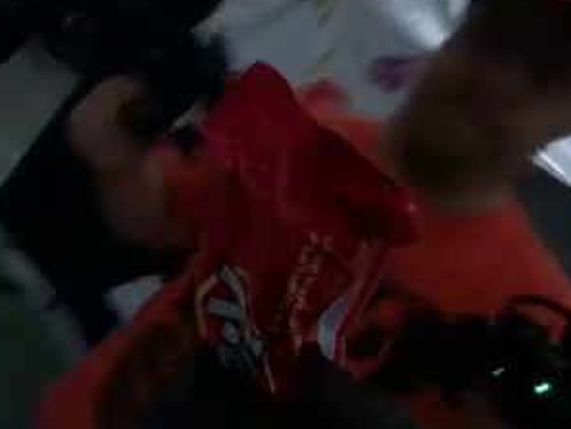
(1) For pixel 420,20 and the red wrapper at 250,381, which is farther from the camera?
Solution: pixel 420,20
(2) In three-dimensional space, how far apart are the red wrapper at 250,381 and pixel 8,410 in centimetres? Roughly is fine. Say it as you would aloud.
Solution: two hundred sixteen centimetres
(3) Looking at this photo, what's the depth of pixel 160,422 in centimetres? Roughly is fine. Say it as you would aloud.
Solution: seven centimetres
